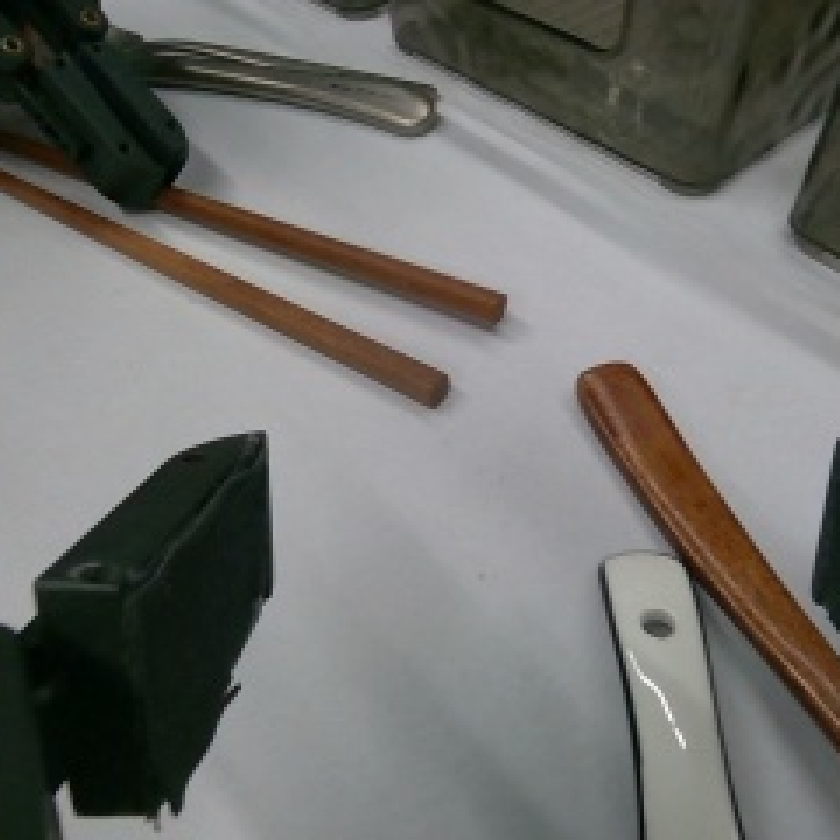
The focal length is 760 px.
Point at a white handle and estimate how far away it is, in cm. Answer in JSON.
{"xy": [663, 698], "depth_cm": 12.4}
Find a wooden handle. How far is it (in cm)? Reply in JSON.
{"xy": [708, 526], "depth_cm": 15.0}
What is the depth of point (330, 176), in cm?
24.2
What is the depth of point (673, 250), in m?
0.211
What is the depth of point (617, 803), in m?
0.125
